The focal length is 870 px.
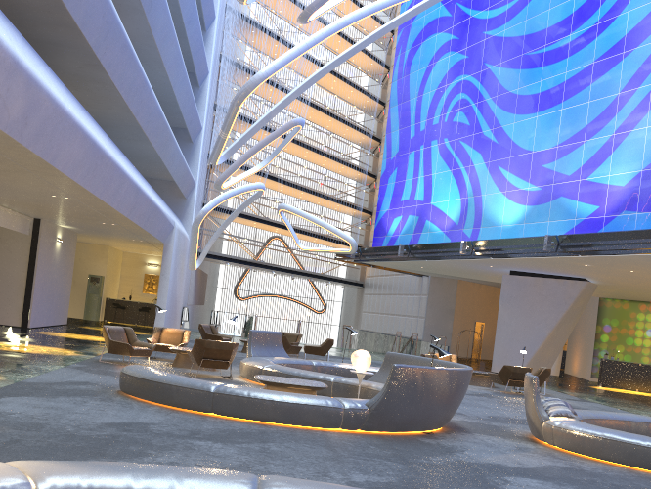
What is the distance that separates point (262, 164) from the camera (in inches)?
1277

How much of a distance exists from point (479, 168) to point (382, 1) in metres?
10.1

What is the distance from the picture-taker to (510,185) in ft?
106

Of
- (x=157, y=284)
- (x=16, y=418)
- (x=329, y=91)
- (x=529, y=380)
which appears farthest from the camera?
(x=329, y=91)

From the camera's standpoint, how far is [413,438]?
11708 millimetres

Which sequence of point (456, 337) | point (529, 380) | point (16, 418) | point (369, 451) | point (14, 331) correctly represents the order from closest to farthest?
point (16, 418), point (369, 451), point (529, 380), point (14, 331), point (456, 337)

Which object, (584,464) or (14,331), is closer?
(584,464)

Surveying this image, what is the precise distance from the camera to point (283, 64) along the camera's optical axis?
24.8 m

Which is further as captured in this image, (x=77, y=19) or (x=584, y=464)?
(x=77, y=19)

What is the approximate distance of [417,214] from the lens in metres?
38.7

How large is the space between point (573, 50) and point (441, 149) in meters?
8.65

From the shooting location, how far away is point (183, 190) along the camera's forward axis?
37.1 metres

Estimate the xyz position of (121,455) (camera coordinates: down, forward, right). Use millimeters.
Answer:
(1975, 7944, -1912)

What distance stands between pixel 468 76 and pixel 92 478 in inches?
1306

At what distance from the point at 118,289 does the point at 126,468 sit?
128 ft

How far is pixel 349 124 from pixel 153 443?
50.6 m

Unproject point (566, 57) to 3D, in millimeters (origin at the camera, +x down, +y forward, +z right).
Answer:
(-6315, 30326, 8150)

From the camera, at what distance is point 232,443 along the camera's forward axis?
941cm

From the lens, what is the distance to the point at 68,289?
104 feet

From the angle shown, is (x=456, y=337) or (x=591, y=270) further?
(x=456, y=337)

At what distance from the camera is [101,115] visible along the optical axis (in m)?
26.5

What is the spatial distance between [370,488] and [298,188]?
45461mm

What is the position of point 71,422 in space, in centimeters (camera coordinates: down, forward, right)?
(199, 943, -283)
